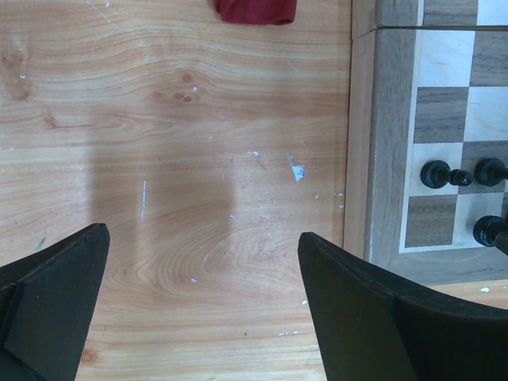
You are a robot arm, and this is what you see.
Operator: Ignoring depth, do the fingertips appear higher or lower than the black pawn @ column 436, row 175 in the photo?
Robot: lower
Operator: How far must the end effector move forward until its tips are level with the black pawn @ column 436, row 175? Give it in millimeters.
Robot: roughly 45 millimeters
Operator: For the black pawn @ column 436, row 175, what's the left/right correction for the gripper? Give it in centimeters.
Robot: right 12.5 centimeters
